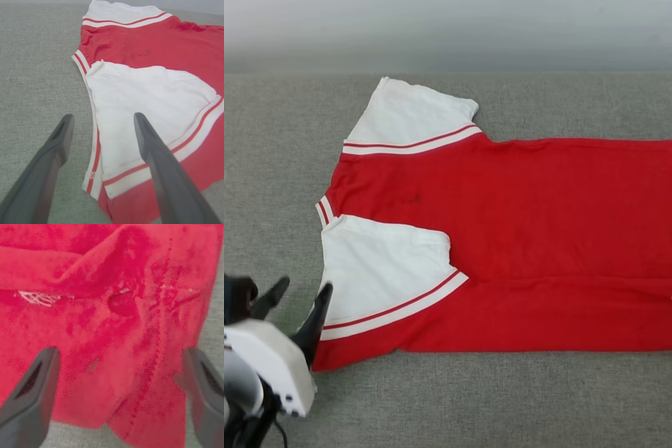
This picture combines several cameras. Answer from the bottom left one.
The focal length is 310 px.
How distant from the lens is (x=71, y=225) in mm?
148

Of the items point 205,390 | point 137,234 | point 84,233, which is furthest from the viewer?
point 84,233

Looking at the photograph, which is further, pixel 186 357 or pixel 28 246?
pixel 28 246

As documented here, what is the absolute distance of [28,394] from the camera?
3.40 inches

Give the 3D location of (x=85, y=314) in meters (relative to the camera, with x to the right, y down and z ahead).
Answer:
(-0.012, -0.010, 0.137)

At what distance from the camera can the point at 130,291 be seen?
5.17 inches

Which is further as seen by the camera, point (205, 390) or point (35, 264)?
point (35, 264)

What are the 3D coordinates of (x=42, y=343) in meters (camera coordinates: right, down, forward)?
(-0.031, 0.003, 0.140)

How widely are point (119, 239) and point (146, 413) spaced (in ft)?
0.234

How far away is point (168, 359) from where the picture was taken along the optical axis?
5.05 inches

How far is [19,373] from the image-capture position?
0.459ft

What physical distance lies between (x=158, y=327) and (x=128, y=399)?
1.27 inches

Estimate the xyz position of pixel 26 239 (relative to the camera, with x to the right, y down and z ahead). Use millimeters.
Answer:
(-41, -46, 150)

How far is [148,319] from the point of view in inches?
4.99

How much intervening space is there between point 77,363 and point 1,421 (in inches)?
2.34

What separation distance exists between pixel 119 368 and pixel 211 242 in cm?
6.4

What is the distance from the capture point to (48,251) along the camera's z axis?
139 mm

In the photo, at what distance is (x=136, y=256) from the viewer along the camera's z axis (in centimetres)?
12.7

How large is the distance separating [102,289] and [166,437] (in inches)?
2.67

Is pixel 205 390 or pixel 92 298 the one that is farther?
pixel 92 298

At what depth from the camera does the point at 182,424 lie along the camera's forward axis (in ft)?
0.421

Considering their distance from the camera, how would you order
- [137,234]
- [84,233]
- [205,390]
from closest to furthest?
[205,390]
[137,234]
[84,233]
